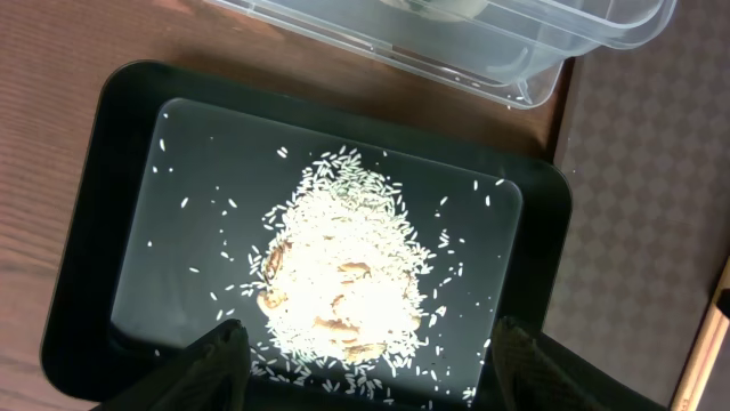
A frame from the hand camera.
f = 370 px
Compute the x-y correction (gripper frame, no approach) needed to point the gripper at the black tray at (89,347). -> Move the gripper 16.8cm to the left and 10.2cm down.
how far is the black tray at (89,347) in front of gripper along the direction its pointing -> 9.0cm more.
